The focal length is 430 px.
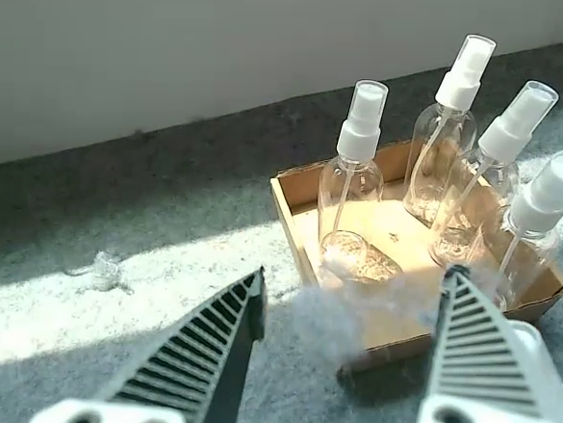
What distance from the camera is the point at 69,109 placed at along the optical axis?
1.338 feet

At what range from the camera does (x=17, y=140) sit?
41.7 cm

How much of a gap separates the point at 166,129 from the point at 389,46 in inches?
9.52

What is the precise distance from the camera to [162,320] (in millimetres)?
315

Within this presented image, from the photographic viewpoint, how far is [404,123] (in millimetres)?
430

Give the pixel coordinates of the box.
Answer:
(291, 214)

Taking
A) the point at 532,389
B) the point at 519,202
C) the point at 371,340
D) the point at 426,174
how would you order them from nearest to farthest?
the point at 532,389 < the point at 519,202 < the point at 371,340 < the point at 426,174

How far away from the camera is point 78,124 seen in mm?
421

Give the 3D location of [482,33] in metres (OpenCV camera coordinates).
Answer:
(0.211, -0.187, 0.464)

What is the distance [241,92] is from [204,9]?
0.091 m

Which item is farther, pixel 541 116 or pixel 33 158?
pixel 33 158

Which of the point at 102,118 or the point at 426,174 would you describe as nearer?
the point at 426,174

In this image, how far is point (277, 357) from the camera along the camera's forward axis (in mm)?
293

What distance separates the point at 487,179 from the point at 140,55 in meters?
0.301

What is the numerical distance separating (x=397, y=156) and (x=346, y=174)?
0.114 m

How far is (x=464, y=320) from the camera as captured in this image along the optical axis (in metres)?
0.102

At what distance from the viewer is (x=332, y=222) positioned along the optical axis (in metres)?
0.296

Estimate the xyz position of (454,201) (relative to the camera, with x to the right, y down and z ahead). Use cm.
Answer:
(11.7, -0.6, 29.6)
